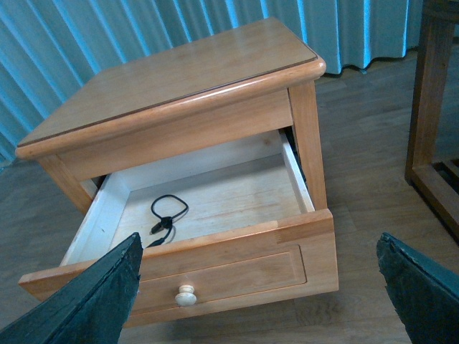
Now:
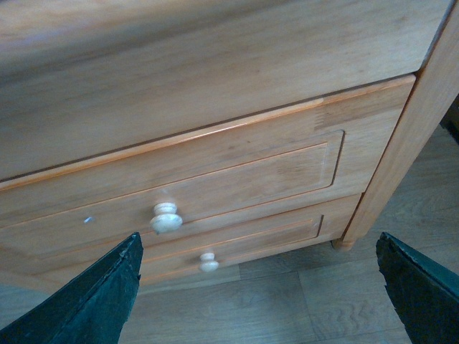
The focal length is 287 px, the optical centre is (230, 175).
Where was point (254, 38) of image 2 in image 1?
[225, 113]
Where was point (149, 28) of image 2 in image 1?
[193, 110]
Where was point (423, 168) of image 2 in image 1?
[391, 211]
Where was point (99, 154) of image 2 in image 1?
[172, 155]
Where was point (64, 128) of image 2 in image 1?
[163, 142]
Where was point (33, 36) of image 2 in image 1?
[164, 112]
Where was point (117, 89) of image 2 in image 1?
[182, 128]
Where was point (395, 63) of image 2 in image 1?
[279, 121]
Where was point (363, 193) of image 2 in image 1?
hidden
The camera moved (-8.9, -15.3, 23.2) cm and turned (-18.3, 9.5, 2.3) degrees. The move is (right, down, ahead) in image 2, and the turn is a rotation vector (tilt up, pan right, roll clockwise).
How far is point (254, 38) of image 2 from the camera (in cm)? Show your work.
Same point in image 1: (225, 113)
Lens distortion: small
Corrected for the turn = (225, 113) rotated by (18.3, -9.5, -2.3) degrees = (167, 5)
Parallax in x = 167 − 254 = -87 px
Pixels from centre = 167 − 230 = -63 px
Depth = (focal length × move right − pixels from centre × move ahead) ÷ parallax = (287 × (-8.9) − (-63) × 23.2) ÷ (-87) = (-2554.3 − (-1461.6)) ÷ (-87) = -1092.7 ÷ (-87) = 12.6 cm
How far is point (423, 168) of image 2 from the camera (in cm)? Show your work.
Same point in image 1: (391, 211)
Lens distortion: small
Corrected for the turn = (391, 211) rotated by (18.3, -9.5, -2.3) degrees = (334, 114)
Parallax in x = 334 − 423 = -89 px
Pixels from centre = 334 − 230 = 104 px
Depth = (focal length × move right − pixels from centre × move ahead) ÷ parallax = (287 × (-8.9) − 104 × 23.2) ÷ (-89) = (-2554.3 − 2412.8) ÷ (-89) = -4967.1 ÷ (-89) = 55.8 cm
